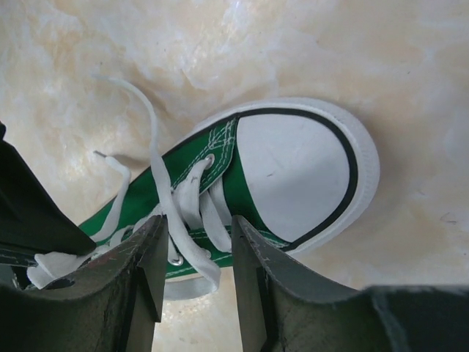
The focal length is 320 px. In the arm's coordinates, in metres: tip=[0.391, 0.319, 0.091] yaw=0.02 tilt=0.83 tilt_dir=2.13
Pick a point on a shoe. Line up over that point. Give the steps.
Shoe: at (275, 164)
Going straight down, the gripper lands at: (219, 209)
Error right in the image ~ 0.028 m
Error up in the image ~ 0.025 m
Image right, in the arm's axes = (cos(yaw), sin(yaw)) = (cos(0.02), sin(0.02)) = (1.000, 0.020)
Image up, in the arm's axes = (-sin(yaw), cos(yaw)) = (-0.020, 1.000)
Move = error right * image right + error up * image up = 0.028 * (1.000, 0.020) + 0.025 * (-0.020, 1.000) = (0.028, 0.026) m
New position = tip + move = (0.391, 0.319) + (0.028, 0.026) = (0.419, 0.345) m
Distance to move = sqrt(0.028**2 + 0.026**2) = 0.038 m
Lined up already (within 0.02 m)? 0.038 >= 0.02, so no
